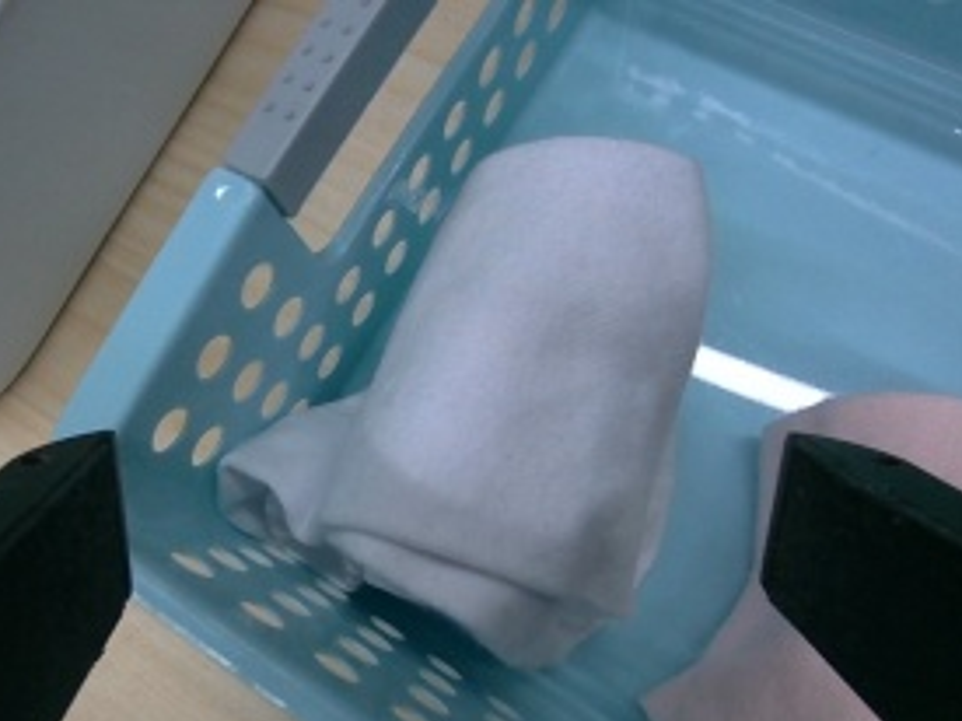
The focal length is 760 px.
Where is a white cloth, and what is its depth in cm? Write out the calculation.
Position in the image: (467, 488)
Edge pixels: (397, 594), (624, 140)
Size in pixels = sqrt((624 - 397)^2 + (594 - 140)^2) = 508 px
Actual size: about 8.9 cm
Distance = focal length * actual size / size in pixels = 760 * 8.9 / 508 = 13.3 cm
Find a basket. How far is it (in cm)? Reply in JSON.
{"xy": [897, 127], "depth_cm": 18.9}
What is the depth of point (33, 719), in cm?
7.0
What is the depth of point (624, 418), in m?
0.13
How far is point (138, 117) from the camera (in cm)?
20.2
